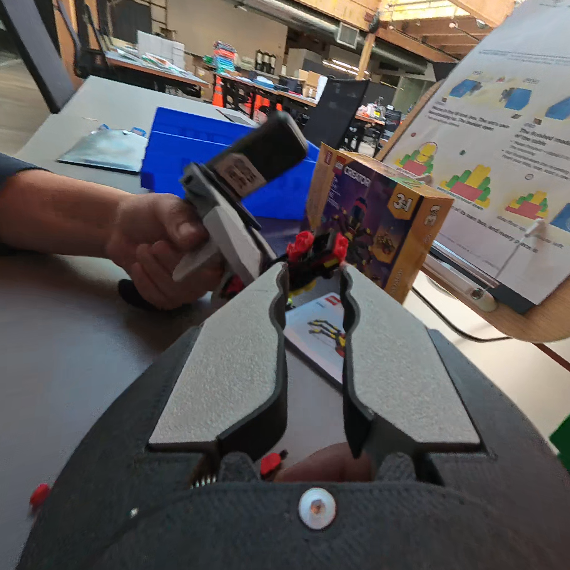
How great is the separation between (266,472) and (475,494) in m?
0.150

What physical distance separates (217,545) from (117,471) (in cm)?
2.6

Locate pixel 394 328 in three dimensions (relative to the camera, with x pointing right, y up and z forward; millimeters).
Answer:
(34, -14, 91)

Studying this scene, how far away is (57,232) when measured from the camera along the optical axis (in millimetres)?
296

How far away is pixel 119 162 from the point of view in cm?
57.7

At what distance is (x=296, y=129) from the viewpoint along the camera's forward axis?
269 mm

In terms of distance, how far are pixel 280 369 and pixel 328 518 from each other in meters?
0.036

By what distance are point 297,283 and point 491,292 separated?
0.776ft

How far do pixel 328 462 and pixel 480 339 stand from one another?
270mm

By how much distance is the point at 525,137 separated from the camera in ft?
1.025

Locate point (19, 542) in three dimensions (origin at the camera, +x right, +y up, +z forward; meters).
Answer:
(-0.115, -0.113, 0.145)

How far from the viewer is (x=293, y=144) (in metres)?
0.273

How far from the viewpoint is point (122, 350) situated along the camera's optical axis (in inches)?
9.61

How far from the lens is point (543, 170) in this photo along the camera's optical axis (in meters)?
0.289

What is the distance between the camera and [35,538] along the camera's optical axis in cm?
5.3

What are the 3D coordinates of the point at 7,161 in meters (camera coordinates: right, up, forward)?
(-0.240, 0.107, 0.303)

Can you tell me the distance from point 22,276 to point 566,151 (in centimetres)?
51.5

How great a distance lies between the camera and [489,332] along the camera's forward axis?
0.352m
